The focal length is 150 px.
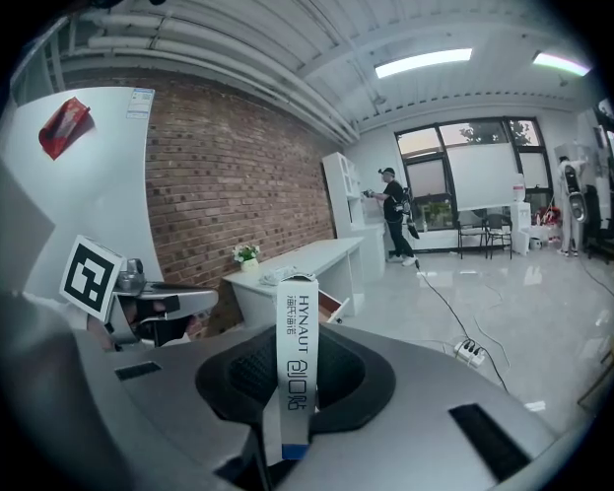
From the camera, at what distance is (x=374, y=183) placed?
278.0cm

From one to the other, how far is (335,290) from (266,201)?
42.09 inches

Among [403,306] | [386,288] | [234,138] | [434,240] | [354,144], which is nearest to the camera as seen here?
[234,138]

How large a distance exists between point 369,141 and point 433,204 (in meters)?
1.81

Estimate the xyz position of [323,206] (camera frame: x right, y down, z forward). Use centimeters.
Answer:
(23.6, -54.8, 205.9)

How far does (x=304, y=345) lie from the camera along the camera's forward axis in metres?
0.08

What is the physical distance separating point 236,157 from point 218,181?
0.29 m

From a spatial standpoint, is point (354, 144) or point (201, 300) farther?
point (354, 144)

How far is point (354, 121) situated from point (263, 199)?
270.8 centimetres

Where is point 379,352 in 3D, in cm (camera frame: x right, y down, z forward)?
(3.6, 5.3, 6.0)

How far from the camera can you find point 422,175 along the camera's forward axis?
7.867 ft

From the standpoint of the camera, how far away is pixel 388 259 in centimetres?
257.0

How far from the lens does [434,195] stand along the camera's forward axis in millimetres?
2362

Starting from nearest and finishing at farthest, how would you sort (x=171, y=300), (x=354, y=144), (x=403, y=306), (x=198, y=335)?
(x=171, y=300) < (x=198, y=335) < (x=403, y=306) < (x=354, y=144)

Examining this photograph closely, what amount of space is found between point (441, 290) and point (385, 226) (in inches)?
62.40

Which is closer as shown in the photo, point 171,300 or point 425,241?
point 171,300

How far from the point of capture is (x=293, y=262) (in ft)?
3.35

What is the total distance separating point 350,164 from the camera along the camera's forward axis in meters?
2.26

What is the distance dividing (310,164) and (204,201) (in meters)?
1.49

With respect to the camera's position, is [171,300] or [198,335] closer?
[171,300]

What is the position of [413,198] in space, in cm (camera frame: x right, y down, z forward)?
(214.7, -94.9, 259.2)

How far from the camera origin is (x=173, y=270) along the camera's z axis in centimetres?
70.4

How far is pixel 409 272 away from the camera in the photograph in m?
1.93
